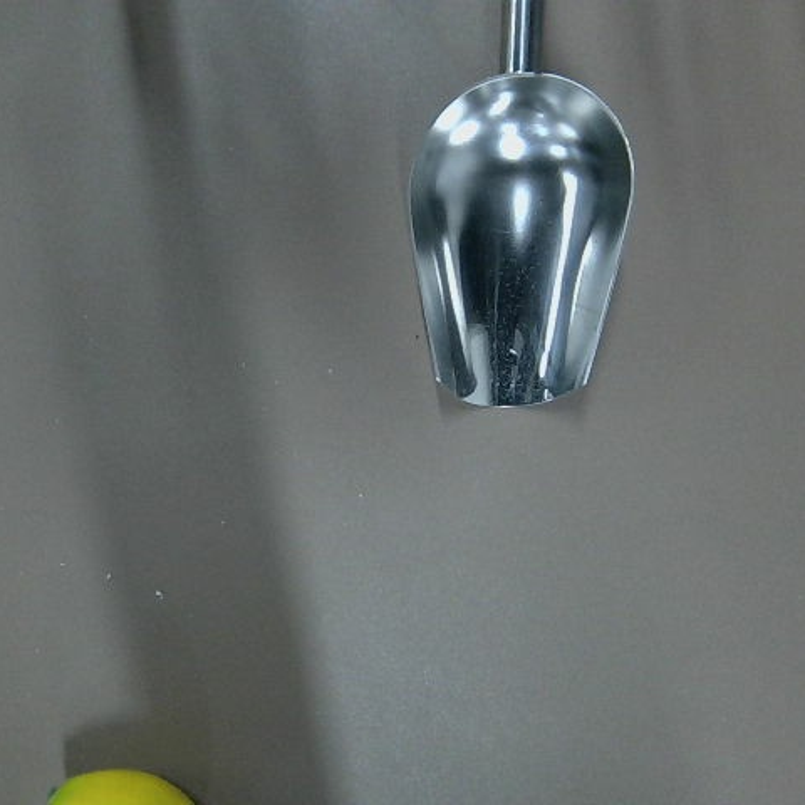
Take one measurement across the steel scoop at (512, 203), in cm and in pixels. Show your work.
True size ~ 9.6 cm
Opposite edges: (410, 203), (631, 203)
Apparent size = 631 - 410 = 221 px
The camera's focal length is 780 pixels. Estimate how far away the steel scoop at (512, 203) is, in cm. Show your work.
Depth = focal length * true size / apparent size = 780 * 9.6 / 221 = 33.9 cm
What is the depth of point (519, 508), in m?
0.377
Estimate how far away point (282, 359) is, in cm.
38.1
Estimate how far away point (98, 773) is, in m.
0.371
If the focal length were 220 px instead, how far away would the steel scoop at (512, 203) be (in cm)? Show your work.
Depth = focal length * true size / apparent size = 220 * 9.6 / 221 = 9.6 cm
